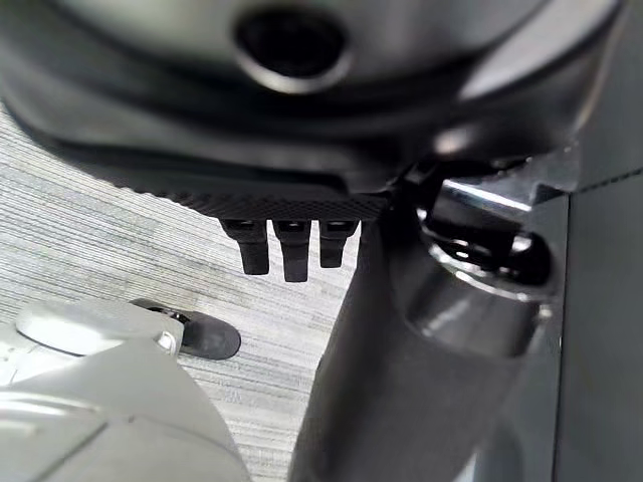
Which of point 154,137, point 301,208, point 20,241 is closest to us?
point 154,137

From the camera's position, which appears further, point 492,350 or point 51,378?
point 51,378

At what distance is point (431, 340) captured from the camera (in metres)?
0.070

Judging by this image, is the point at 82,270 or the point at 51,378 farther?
the point at 82,270

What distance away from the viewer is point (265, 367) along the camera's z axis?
58.0 centimetres

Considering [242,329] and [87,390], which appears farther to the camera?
[242,329]

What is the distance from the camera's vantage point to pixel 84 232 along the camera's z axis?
0.470m

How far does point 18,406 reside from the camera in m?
0.098

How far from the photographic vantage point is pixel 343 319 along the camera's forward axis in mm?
98

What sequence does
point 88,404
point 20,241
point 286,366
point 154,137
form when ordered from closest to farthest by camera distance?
point 154,137 < point 88,404 < point 20,241 < point 286,366

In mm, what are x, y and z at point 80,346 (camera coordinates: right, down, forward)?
(-188, 69, 224)

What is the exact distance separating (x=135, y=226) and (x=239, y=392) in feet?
1.109

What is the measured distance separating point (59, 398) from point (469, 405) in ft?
0.442

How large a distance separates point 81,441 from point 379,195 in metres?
0.116

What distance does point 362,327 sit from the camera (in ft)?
0.277

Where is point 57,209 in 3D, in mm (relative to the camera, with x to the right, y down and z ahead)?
(-419, -66, 458)

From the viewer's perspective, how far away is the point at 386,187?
7.0 cm

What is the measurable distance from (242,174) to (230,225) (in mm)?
47

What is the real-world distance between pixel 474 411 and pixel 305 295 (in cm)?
55.8

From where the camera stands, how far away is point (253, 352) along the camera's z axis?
569 mm

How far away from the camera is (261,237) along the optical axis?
0.125 meters

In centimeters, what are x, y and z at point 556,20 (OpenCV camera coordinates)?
(3.0, -3.2, 4.2)

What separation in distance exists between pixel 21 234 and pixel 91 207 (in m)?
0.096
